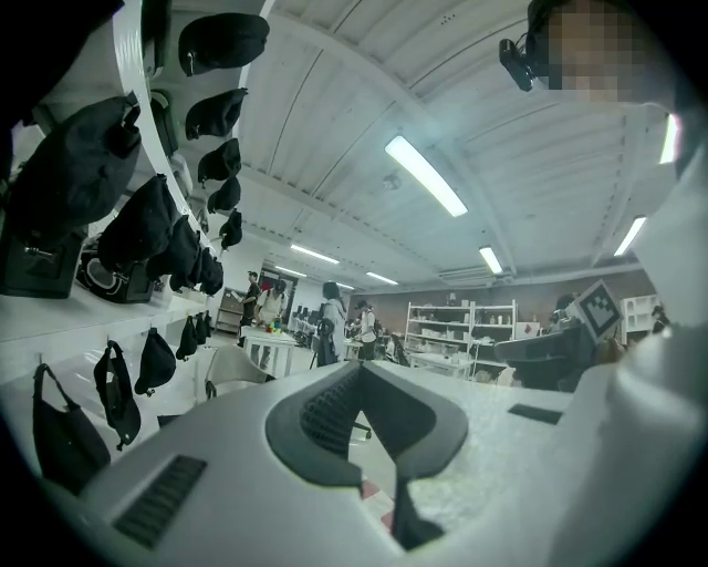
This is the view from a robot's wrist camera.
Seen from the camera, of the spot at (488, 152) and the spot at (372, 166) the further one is the spot at (372, 166).
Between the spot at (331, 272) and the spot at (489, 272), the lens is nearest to the spot at (489, 272).
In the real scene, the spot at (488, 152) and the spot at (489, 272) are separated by 3.23 m, point to point.
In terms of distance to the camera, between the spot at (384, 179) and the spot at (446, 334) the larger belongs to the spot at (446, 334).
